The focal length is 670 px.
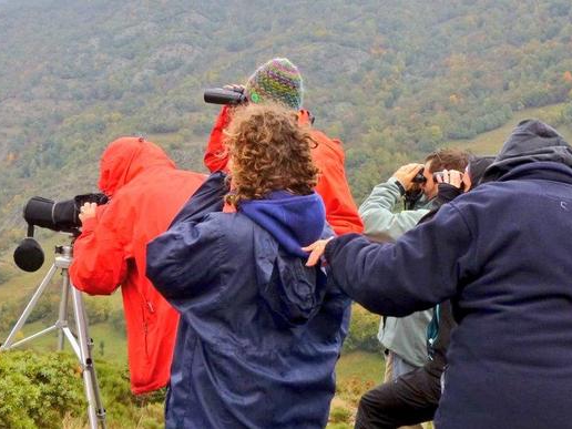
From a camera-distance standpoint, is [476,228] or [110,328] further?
[110,328]

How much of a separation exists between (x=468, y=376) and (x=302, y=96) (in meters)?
1.67

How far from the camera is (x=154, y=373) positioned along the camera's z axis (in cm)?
247

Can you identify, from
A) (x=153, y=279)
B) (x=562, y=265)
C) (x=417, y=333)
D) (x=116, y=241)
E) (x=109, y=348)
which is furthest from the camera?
(x=109, y=348)

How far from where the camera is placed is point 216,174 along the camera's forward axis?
2.19m

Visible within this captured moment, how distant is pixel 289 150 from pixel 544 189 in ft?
2.43

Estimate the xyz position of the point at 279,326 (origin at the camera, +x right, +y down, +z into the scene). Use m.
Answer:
(-0.02, 0.34, 2.04)

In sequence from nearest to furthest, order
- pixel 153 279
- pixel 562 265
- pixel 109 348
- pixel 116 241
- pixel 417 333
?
1. pixel 562 265
2. pixel 153 279
3. pixel 116 241
4. pixel 417 333
5. pixel 109 348

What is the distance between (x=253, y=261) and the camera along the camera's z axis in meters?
1.96

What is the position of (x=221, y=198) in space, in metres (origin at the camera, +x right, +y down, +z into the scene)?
(-0.21, -0.05, 2.15)

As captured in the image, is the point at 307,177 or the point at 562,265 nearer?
the point at 562,265

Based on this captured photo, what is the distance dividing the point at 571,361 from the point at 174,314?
4.50ft

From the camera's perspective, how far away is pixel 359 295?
5.78 ft

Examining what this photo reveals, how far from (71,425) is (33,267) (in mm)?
806

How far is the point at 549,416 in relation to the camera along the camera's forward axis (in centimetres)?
156

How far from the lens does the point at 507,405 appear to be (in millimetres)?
1591

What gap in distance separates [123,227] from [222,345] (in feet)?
2.37

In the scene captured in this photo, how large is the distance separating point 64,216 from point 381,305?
174cm

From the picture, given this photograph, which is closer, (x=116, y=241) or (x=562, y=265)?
(x=562, y=265)

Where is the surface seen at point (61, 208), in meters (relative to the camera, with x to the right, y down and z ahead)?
(-0.99, -0.02, 2.97)

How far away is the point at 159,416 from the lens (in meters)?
4.32

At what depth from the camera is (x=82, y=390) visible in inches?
132

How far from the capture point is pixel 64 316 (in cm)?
333
